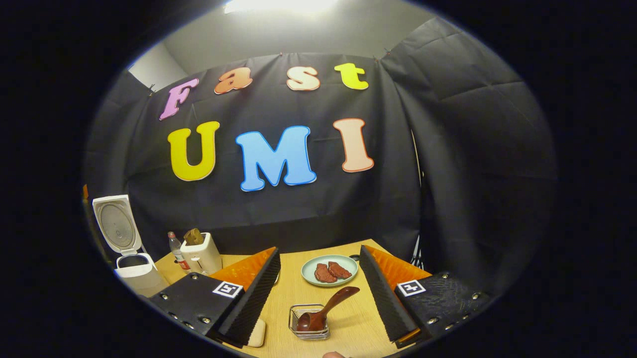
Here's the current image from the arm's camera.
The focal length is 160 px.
If you measured from the camera, would pixel (207, 258) or pixel (203, 158) be closer?
(A) pixel (203, 158) (B) pixel (207, 258)
(B) pixel (207, 258)
how far between pixel (192, 146) and pixel (251, 150)
(A) 0.946 meters (B) 0.336 meters (C) 0.564 meters (D) 1.588 meters
(B) 0.336 meters
How far from pixel (242, 77) is pixel (207, 258)?
(A) 1.036 meters (B) 0.650 meters
(A) 1.036 meters
distance from camera to pixel (319, 119)?
(A) 0.723 meters (B) 0.448 meters
(A) 0.723 meters
